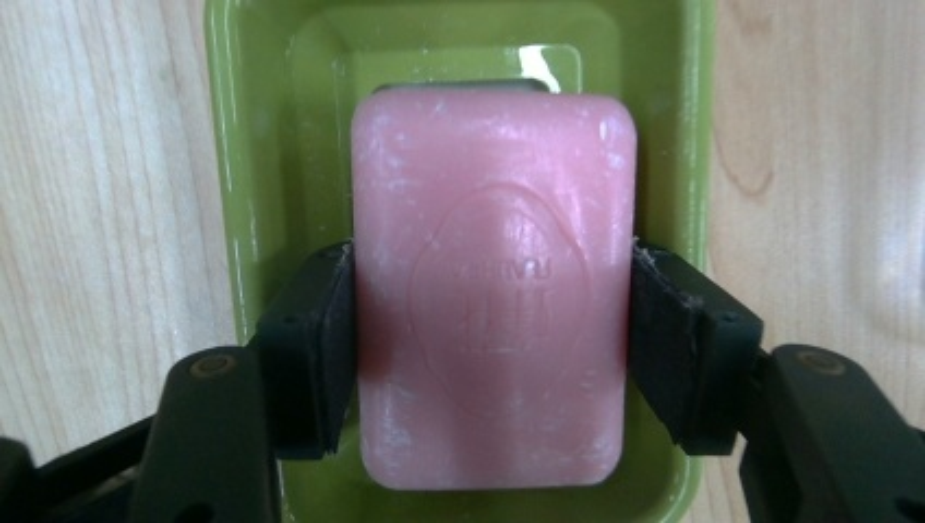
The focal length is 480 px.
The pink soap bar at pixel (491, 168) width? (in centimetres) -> 4.2 centimetres, roughly.
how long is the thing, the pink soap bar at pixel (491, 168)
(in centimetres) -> 6.2 centimetres.
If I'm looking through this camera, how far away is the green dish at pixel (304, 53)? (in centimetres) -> Looks like 9.7 centimetres.
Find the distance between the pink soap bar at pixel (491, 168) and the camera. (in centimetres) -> Approximately 6.8 centimetres.
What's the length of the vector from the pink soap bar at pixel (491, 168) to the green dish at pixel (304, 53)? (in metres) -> About 0.056 metres, straight-line.
